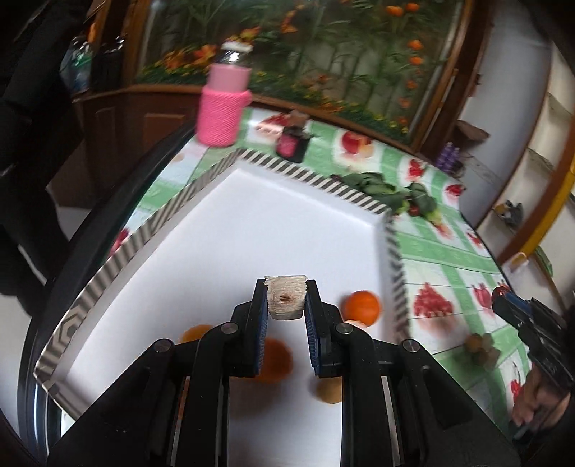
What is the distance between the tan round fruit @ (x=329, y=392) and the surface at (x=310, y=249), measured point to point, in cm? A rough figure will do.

15 cm

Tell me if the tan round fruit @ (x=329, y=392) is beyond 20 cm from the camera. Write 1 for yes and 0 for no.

0

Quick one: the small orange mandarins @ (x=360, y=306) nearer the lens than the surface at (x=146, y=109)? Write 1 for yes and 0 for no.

1

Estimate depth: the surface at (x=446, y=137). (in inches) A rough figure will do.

47 in

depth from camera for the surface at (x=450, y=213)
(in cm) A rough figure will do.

53 cm

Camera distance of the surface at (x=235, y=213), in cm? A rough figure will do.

24 cm

